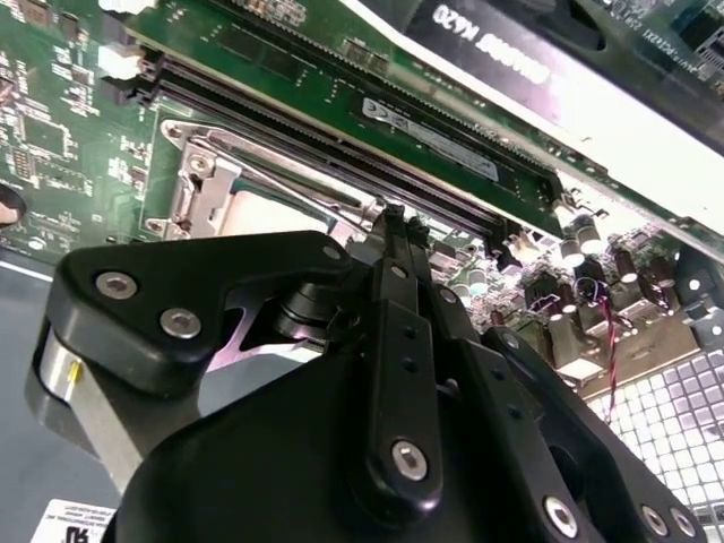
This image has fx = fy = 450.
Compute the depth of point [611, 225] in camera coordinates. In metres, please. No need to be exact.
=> Point [611, 225] sits about 0.18 metres away.
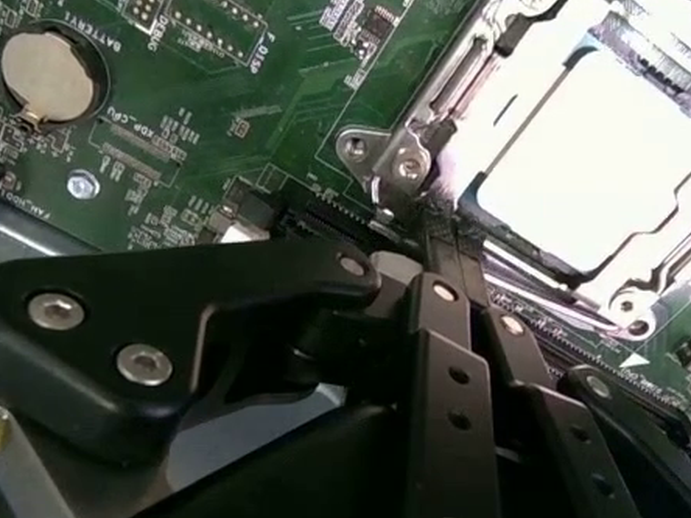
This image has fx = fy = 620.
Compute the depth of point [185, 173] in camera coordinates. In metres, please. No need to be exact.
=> Point [185, 173] sits about 0.16 metres away.
